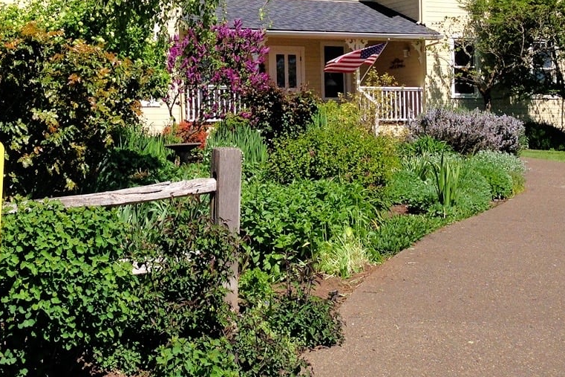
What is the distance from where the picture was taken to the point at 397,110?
23380 millimetres

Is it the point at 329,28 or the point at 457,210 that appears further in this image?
the point at 329,28

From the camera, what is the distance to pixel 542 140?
84.5ft

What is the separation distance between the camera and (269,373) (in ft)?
18.1

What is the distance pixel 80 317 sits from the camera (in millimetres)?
4738

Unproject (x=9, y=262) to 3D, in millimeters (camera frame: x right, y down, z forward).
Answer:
(-1465, 397, 4581)

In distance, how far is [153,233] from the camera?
5883 millimetres

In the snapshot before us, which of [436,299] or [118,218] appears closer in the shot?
[118,218]

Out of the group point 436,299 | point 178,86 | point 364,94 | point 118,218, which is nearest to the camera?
point 118,218

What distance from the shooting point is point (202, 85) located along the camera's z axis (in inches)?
631

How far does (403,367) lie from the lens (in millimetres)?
6107

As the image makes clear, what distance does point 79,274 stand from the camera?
15.4 ft

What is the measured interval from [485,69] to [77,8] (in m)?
16.3

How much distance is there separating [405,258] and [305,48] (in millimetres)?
16897

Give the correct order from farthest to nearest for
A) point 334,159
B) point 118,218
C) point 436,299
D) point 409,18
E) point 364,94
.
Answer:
point 409,18, point 364,94, point 334,159, point 436,299, point 118,218

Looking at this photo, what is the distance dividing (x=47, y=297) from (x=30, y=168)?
429 centimetres

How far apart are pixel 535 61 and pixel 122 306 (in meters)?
22.7

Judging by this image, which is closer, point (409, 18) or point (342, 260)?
point (342, 260)

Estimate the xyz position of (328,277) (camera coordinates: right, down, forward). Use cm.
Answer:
(43, 85, 844)

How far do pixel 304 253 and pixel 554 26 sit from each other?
18.6 metres

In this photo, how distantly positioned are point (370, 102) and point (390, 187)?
978cm

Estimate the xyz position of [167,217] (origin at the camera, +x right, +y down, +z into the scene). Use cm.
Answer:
(-80, 20, 598)

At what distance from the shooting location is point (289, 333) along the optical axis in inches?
250
